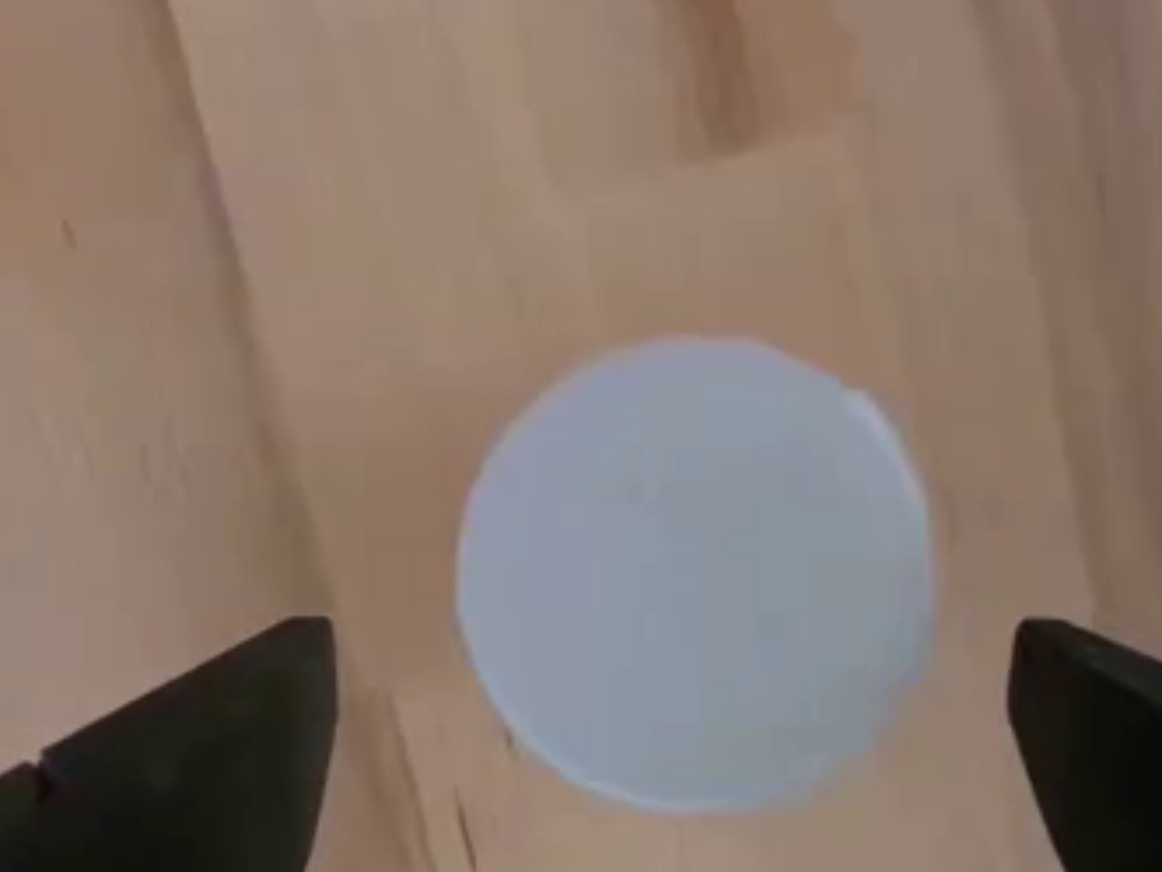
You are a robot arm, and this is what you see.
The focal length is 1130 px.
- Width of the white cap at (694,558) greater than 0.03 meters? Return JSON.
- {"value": true}
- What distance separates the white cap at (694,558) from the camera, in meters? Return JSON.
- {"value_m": 0.105}
